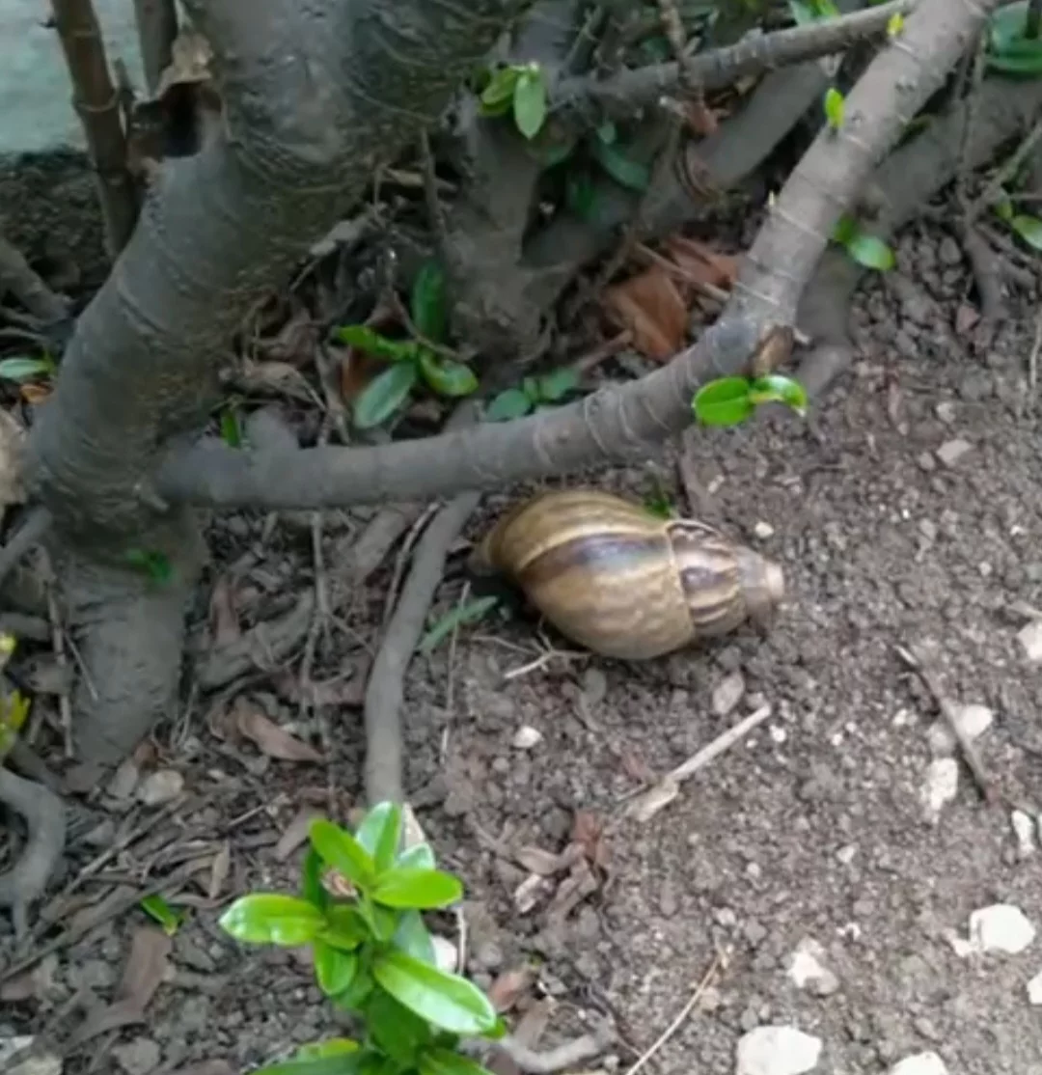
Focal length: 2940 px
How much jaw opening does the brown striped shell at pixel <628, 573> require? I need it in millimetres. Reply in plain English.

Measured across, the brown striped shell at pixel <628, 573> comes to 46 millimetres.

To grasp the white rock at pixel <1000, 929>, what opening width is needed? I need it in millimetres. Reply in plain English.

From the image, the width of the white rock at pixel <1000, 929> is estimated at 19 millimetres.

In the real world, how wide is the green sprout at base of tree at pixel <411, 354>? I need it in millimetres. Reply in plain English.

Side to side, the width of the green sprout at base of tree at pixel <411, 354> is about 48 millimetres.

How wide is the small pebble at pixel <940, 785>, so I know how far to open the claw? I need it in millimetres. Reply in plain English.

A gripper closing on the small pebble at pixel <940, 785> needs an opening of about 10 millimetres.

